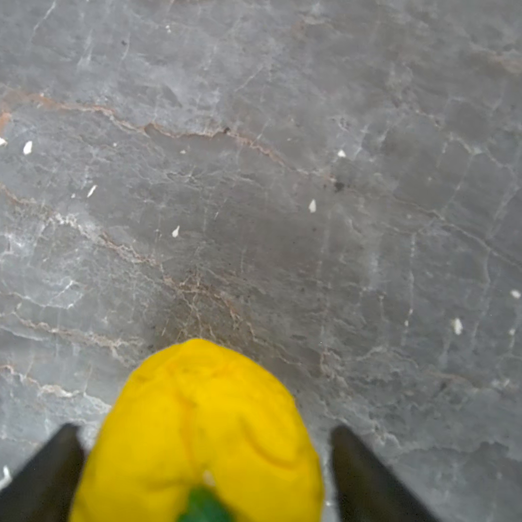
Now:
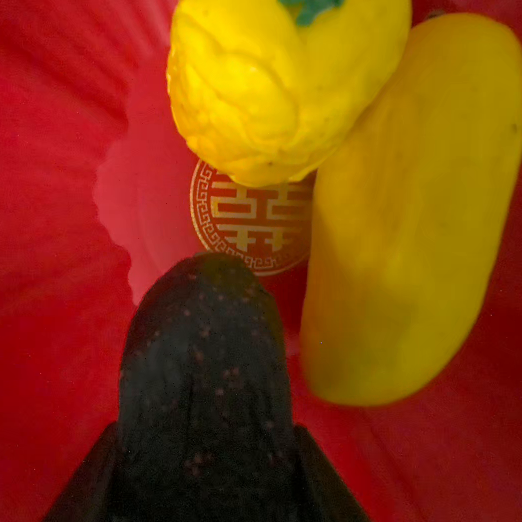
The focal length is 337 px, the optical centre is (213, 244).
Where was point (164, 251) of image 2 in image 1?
out of view
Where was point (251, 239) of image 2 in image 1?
out of view
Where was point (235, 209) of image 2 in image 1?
out of view
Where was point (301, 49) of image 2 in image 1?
out of view
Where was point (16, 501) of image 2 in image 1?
out of view
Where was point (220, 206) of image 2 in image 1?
out of view
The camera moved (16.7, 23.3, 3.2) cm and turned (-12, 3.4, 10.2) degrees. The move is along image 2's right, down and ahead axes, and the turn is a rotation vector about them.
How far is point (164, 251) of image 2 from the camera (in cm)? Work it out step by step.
Same point in image 1: out of view, so can't triangulate
Depth by eye ≈ 13.7 cm
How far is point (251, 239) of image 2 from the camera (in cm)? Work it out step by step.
Same point in image 1: out of view, so can't triangulate
Depth by eye ≈ 13.7 cm
